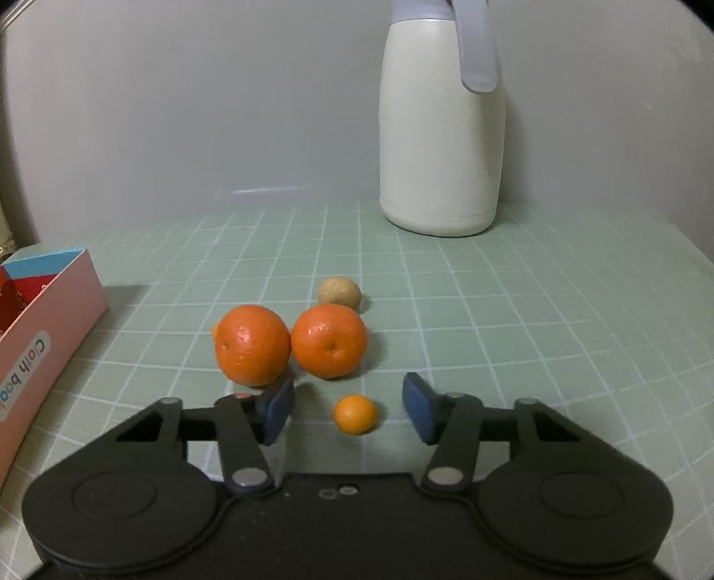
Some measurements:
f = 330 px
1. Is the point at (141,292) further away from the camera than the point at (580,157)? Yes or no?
no
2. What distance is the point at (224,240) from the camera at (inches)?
13.3
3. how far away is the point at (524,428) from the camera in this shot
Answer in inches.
2.9
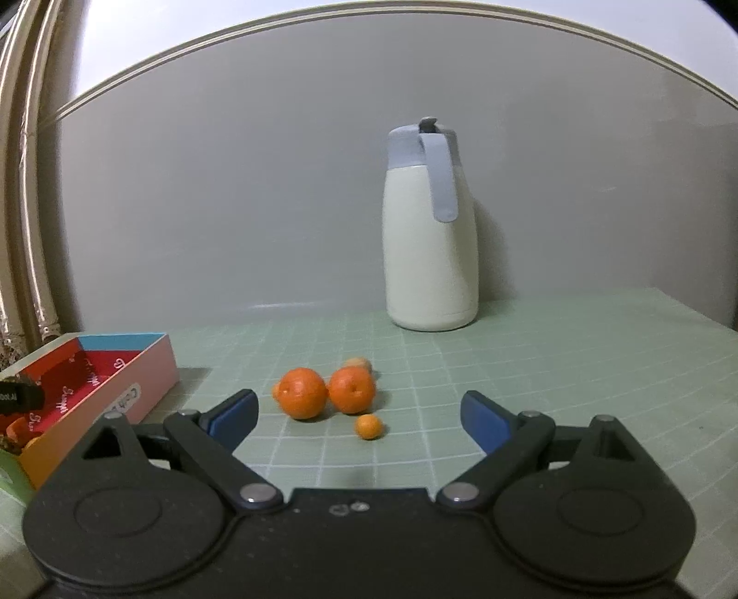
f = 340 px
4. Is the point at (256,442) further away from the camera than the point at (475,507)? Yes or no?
yes
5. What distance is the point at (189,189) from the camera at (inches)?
21.4
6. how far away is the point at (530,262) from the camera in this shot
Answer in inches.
21.4
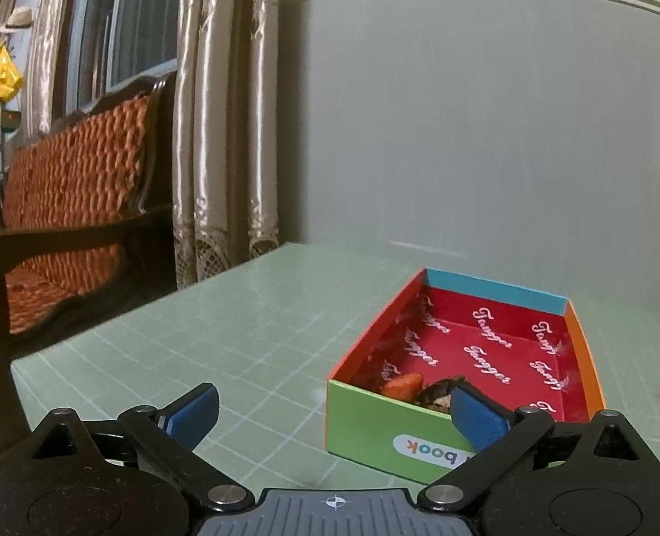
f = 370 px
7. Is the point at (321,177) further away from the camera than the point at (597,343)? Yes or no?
yes
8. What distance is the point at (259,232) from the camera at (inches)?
28.9
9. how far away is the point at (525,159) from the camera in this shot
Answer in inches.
21.2
